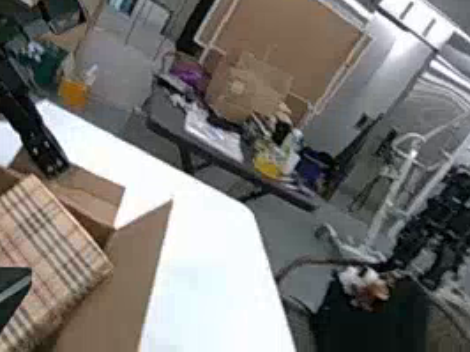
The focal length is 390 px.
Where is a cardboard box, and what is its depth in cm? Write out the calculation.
Pixel: (250, 85)
Edge pixels: (214, 74), (279, 106)
Apparent span = √((279 - 214)² + (106 - 74)²) = 72 px
Actual span ≈ 37.0 cm
Distance = focal length × actual span / apparent span = 390 × 37.0 / 72 = 200.4 cm
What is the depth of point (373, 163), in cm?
465.9
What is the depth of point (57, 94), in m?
3.099
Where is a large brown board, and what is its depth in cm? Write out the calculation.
Pixel: (283, 27)
Edge pixels: (240, 3), (342, 66)
Apparent span = √((342 - 240)² + (66 - 3)²) = 120 px
Actual span ≈ 114.5 cm
Distance = focal length × actual span / apparent span = 390 × 114.5 / 120 = 372.1 cm
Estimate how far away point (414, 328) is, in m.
1.084
